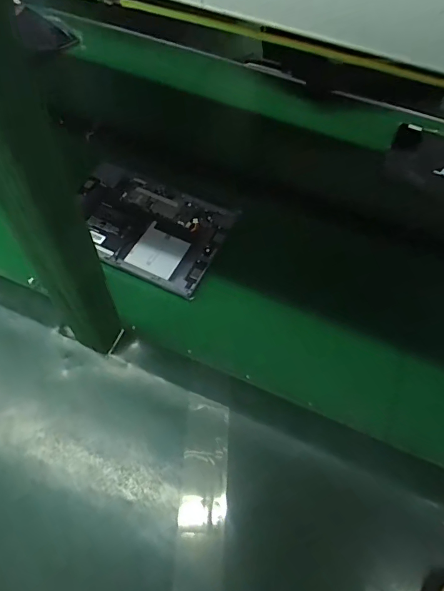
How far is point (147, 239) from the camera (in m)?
0.617
